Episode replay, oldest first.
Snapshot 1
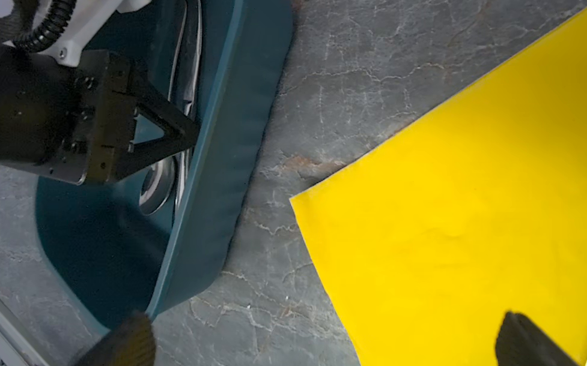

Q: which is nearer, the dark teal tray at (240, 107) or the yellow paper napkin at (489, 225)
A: the yellow paper napkin
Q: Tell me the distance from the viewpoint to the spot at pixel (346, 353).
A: 251 mm
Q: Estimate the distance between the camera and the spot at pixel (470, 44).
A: 197 mm
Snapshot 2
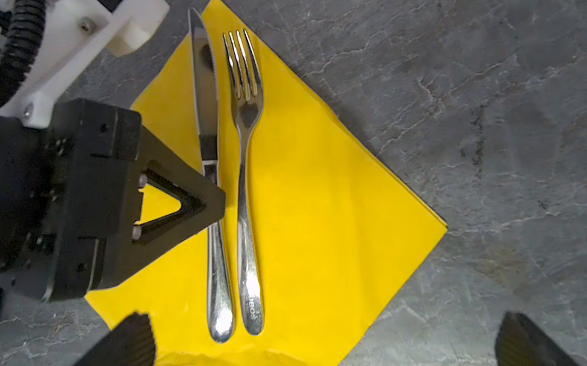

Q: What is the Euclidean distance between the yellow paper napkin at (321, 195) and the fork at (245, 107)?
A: 71 mm
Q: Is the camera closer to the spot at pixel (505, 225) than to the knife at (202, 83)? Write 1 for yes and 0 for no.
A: 1
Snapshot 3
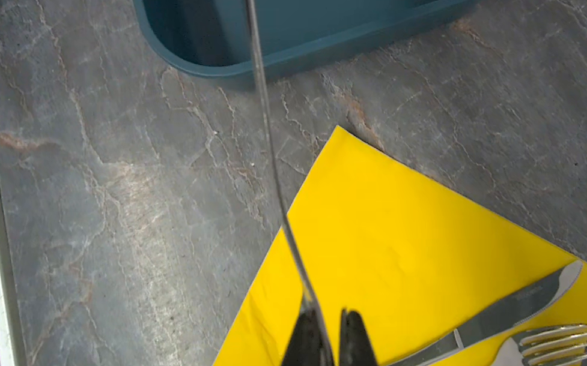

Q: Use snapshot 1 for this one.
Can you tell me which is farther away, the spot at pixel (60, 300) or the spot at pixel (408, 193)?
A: the spot at pixel (60, 300)
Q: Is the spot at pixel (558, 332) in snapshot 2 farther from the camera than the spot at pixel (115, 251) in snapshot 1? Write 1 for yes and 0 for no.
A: 0
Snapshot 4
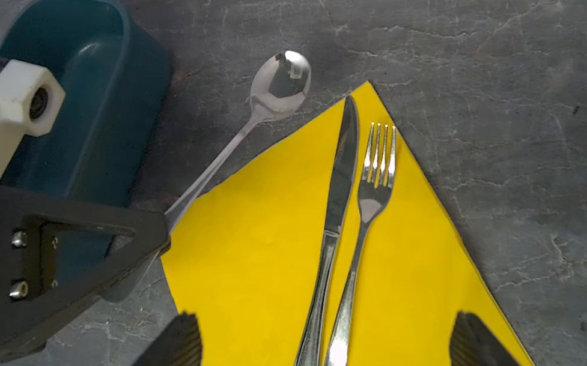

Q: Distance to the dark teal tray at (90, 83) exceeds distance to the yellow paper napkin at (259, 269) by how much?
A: 114 mm
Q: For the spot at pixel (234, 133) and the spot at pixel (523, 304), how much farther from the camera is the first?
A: 101 mm
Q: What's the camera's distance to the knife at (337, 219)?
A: 280 mm
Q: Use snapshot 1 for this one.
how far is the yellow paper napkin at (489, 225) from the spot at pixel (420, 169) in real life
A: 42 mm
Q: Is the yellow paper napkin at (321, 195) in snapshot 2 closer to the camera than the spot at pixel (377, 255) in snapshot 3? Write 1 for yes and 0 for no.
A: 1
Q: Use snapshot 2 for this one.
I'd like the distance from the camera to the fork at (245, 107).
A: 251 mm
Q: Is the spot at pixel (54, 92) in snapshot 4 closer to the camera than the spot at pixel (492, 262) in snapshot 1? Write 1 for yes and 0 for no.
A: 0
